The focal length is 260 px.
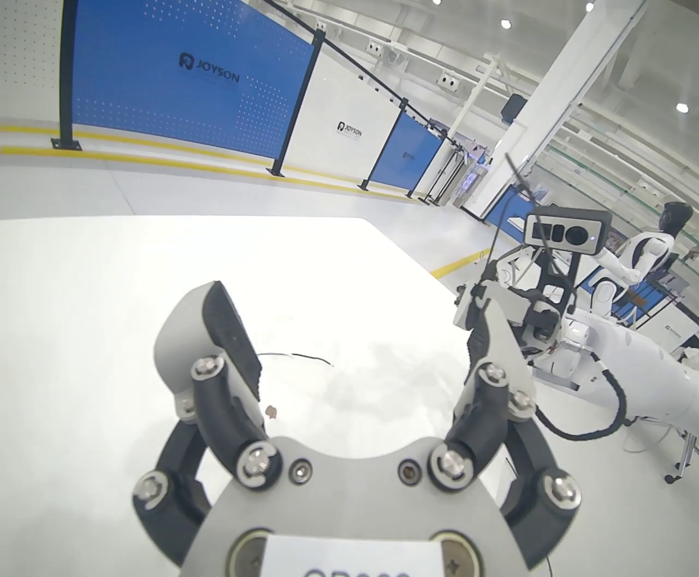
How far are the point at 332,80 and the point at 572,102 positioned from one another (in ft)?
11.006

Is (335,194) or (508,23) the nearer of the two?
(335,194)

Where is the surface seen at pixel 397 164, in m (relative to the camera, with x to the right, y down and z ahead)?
(0.618, -1.873, 3.893)

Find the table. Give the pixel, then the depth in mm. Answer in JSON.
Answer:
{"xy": [298, 357], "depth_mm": 325}

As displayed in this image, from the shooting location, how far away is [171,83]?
1.515 metres

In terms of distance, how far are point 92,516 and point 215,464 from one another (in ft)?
0.257

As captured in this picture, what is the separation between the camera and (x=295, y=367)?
312 mm

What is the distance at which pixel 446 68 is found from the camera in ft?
15.536

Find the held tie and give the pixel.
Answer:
[523,187]

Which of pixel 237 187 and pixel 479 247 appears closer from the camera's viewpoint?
pixel 237 187

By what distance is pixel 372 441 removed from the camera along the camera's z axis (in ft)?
0.945

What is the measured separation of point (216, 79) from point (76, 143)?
3.042ft

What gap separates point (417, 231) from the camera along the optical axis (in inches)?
133.83

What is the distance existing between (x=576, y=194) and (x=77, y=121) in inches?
263.58

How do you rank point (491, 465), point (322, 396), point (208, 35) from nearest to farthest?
point (322, 396) → point (491, 465) → point (208, 35)

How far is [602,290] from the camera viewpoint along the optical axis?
202.9cm

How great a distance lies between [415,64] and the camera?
4.880 meters

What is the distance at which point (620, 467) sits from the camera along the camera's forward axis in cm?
159.6

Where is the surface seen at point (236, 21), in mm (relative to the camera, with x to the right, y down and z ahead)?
(-748, -1666, 1502)
